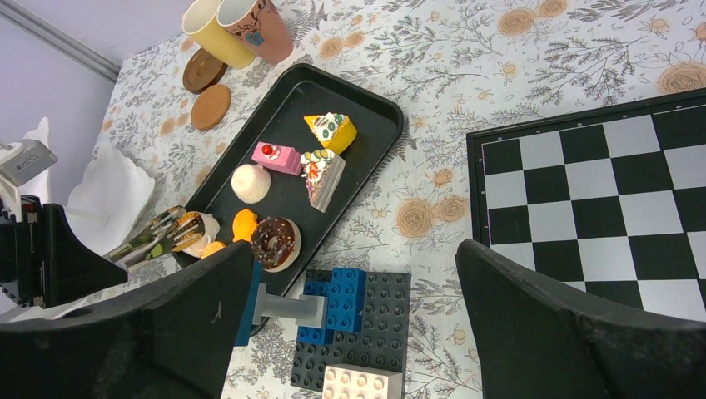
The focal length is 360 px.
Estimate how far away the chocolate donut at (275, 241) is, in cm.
44.2
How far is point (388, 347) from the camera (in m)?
0.357
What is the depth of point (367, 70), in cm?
50.2
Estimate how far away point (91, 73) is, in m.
0.847
